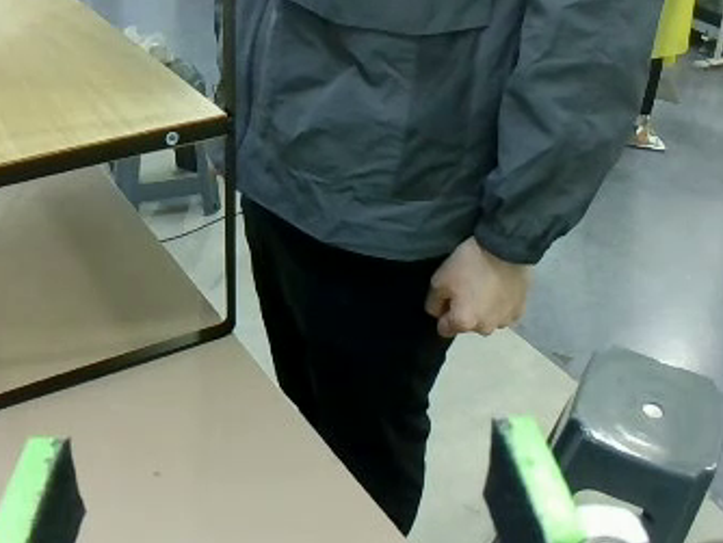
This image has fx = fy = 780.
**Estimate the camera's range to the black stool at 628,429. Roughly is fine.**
43 in.

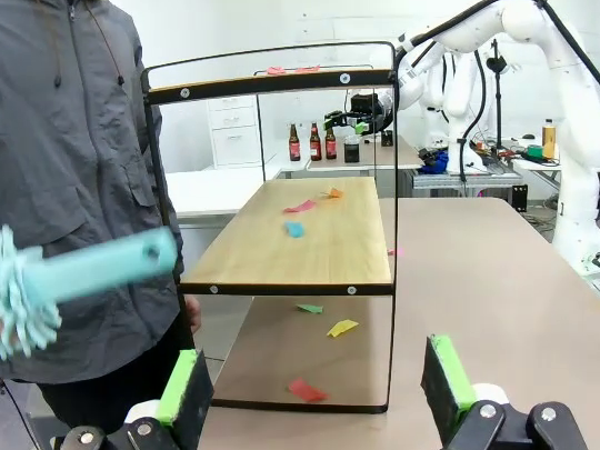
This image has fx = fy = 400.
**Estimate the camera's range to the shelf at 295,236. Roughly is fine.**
18 in.

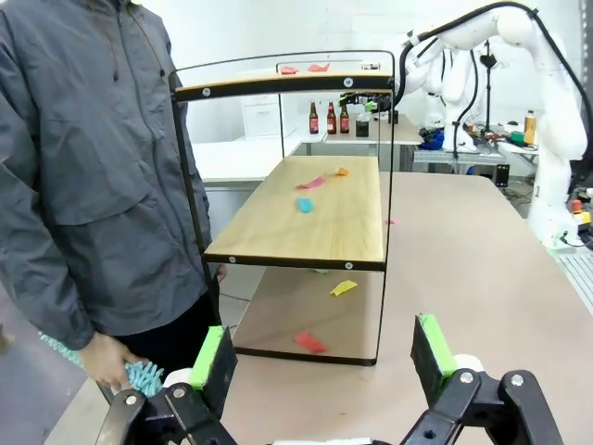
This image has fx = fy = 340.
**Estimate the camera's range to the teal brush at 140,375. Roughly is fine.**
22 in.

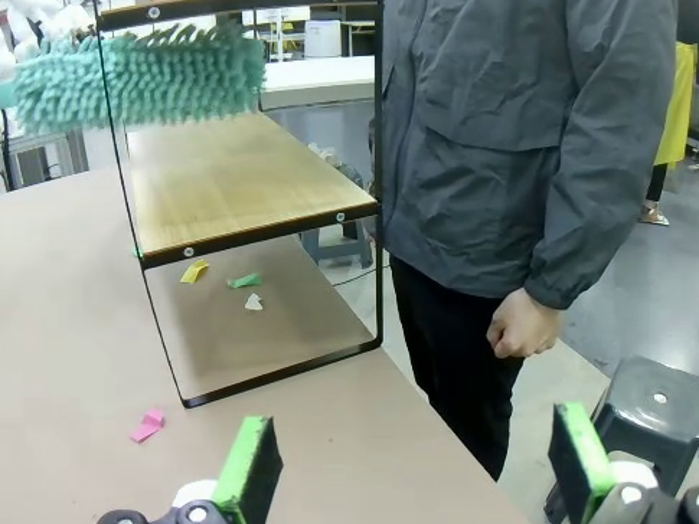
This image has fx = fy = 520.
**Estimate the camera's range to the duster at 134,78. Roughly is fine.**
19 in.

